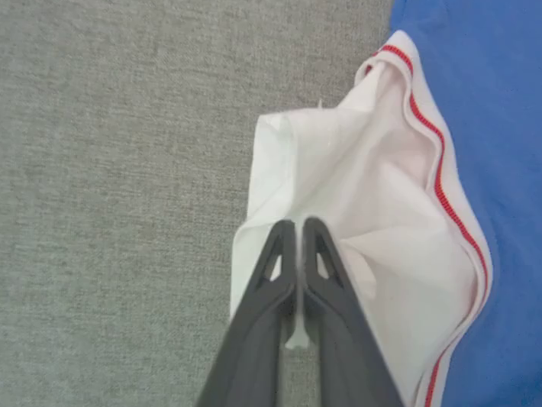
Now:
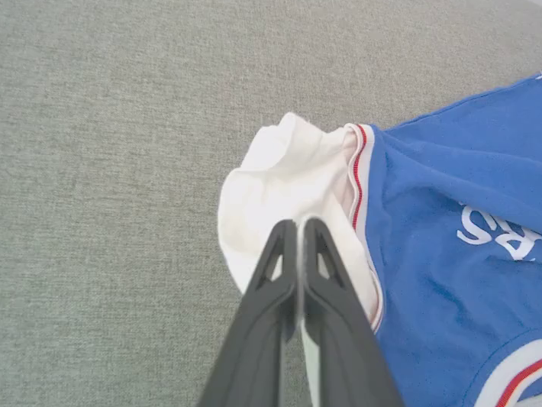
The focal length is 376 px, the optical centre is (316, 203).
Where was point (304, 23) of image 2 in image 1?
out of view
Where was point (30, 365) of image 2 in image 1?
[105, 274]
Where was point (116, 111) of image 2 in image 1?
out of view
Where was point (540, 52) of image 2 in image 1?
out of view
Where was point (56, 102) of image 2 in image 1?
out of view
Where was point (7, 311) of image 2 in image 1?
[73, 207]
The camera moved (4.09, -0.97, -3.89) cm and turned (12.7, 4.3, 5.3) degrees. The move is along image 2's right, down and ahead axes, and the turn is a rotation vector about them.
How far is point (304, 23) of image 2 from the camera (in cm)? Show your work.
Same point in image 1: out of view, so can't triangulate
Depth by eye ≈ 27.7 cm
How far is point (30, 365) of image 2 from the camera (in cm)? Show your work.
Same point in image 1: (105, 274)
Lens distortion: too large to triangulate
Depth by eye ≈ 15.1 cm
